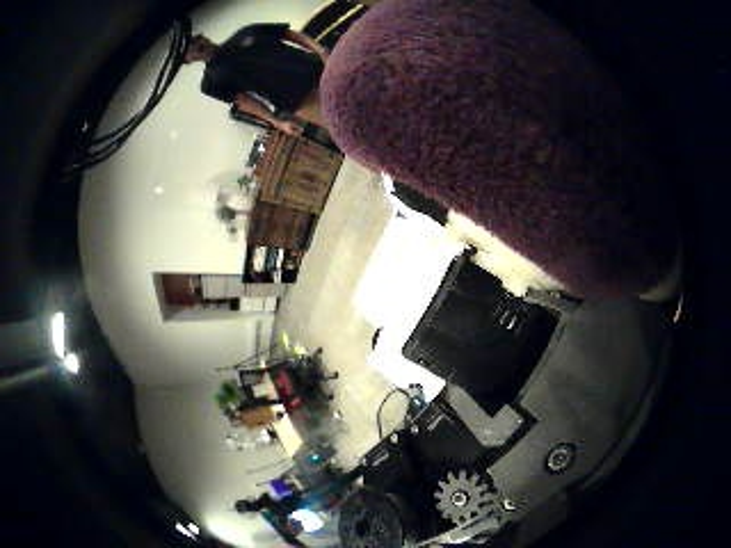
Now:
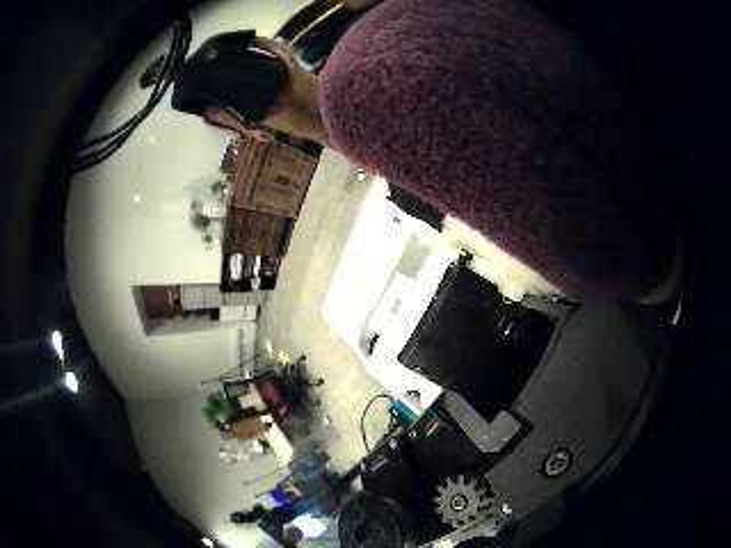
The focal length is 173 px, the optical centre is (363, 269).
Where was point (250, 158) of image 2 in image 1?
[277, 154]
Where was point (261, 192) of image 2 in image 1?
[287, 188]
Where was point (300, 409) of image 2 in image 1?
[312, 402]
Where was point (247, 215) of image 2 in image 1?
[273, 209]
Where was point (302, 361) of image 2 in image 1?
[319, 355]
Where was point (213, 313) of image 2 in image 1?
[233, 303]
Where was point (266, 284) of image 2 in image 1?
[287, 277]
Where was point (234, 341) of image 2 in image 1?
[252, 331]
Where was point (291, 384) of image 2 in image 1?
[306, 376]
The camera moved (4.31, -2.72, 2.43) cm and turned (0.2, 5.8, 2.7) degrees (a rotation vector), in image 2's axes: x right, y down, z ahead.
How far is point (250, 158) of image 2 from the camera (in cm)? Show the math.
Same point in image 1: (277, 154)
Lens distortion: too large to triangulate
Depth ~ 131.8 cm
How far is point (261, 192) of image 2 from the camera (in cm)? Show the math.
Same point in image 1: (287, 188)
Lens distortion: too large to triangulate
Depth ~ 157.7 cm
